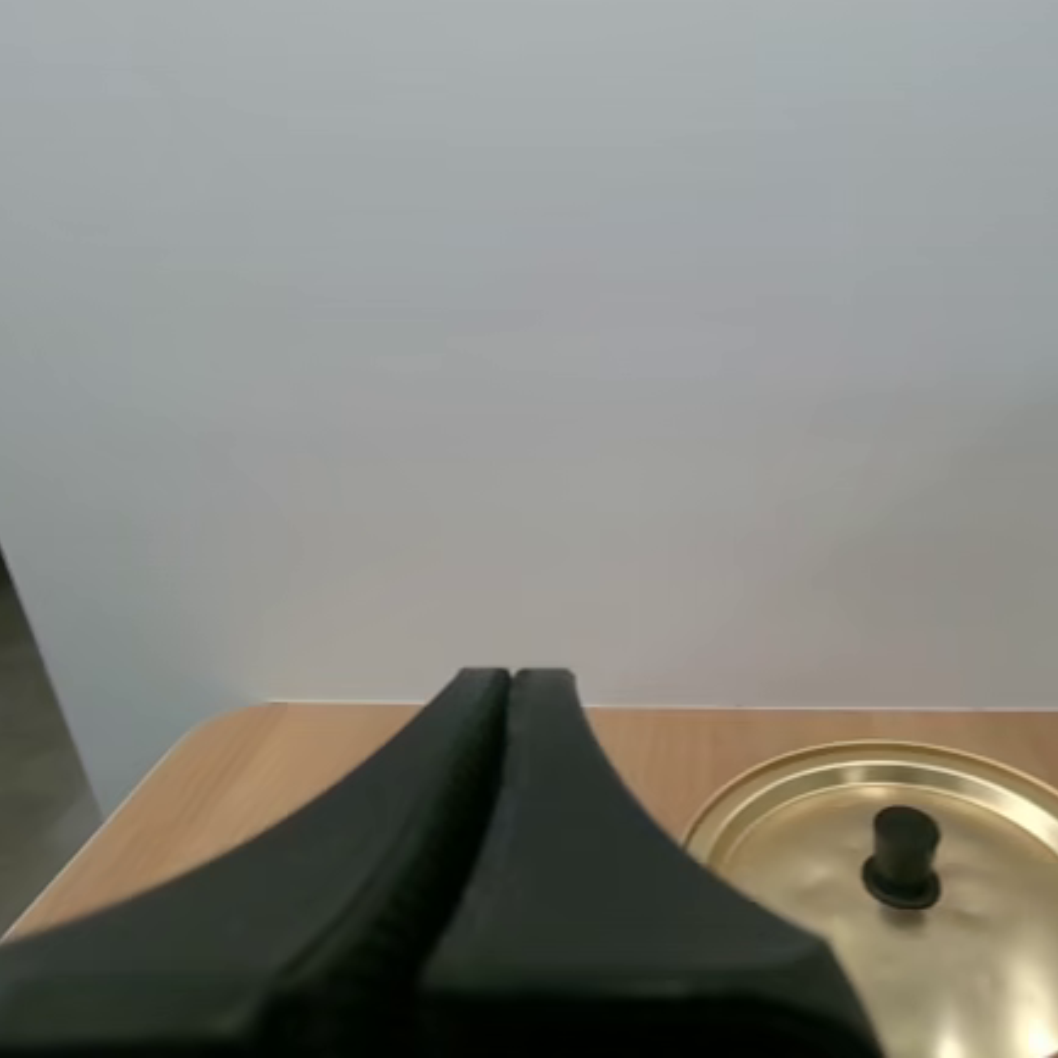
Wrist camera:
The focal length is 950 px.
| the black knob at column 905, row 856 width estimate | 0.9 in |
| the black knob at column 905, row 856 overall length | 1.3 in |
